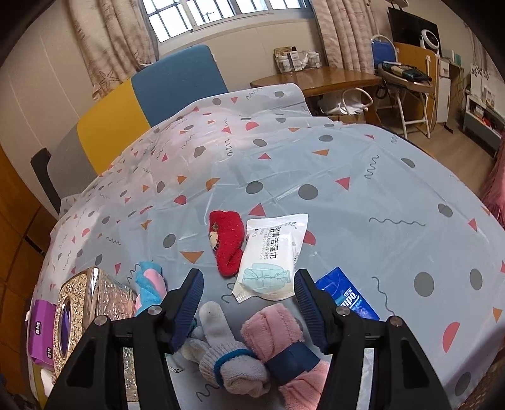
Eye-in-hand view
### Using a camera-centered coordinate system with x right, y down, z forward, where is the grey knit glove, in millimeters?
(-21, 116, 144)

